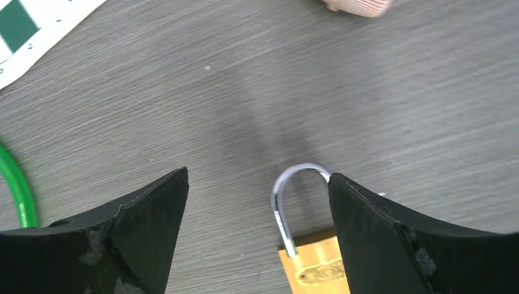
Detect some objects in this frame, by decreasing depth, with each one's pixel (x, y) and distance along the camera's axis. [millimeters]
green plastic ring: [14, 179]; 238 mm
brass padlock: [313, 263]; 200 mm

